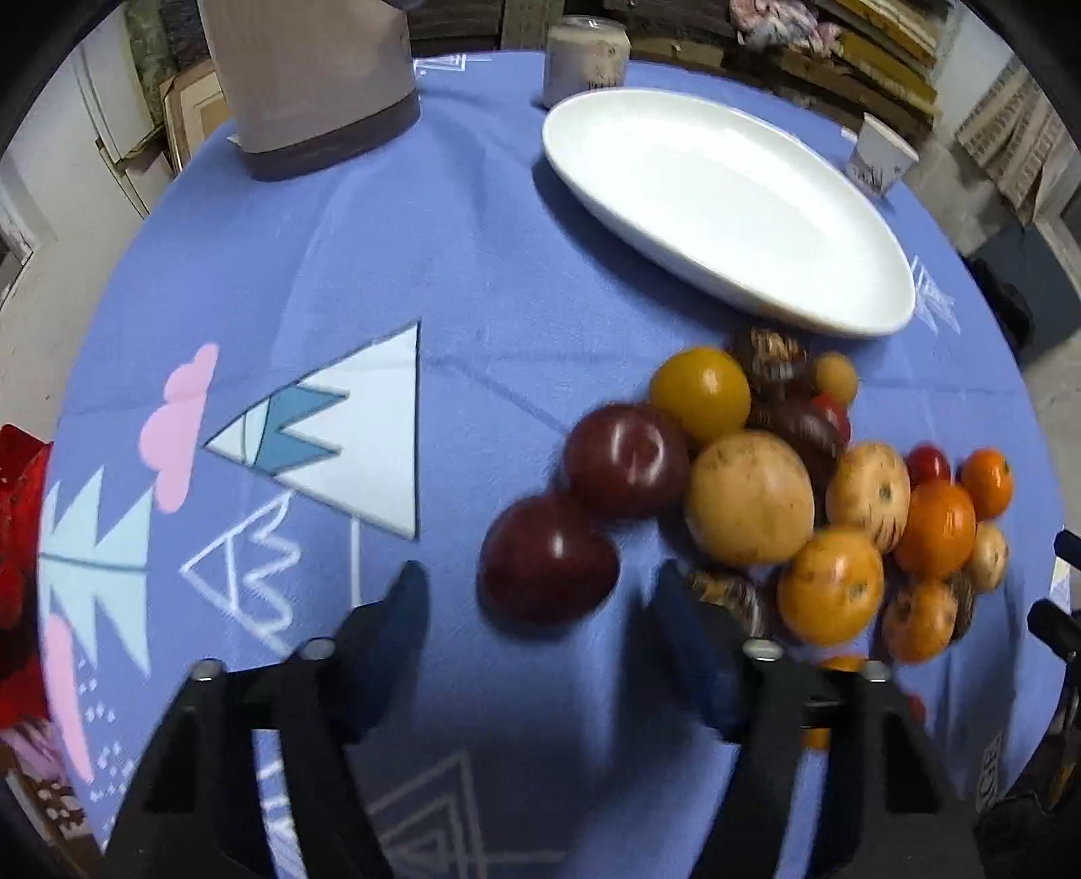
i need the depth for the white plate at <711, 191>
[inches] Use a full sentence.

The white plate at <711, 191> sits 8.4in from the camera.

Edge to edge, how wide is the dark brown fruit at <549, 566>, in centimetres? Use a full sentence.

The span of the dark brown fruit at <549, 566> from edge to edge is 3.6cm.

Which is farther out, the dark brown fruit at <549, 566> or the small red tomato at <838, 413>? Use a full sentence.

Of the dark brown fruit at <549, 566> and the small red tomato at <838, 413>, the one farther from the camera is the small red tomato.

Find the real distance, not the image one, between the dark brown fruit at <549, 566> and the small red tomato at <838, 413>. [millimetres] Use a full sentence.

A straight line from the dark brown fruit at <549, 566> to the small red tomato at <838, 413> would be 135mm long.

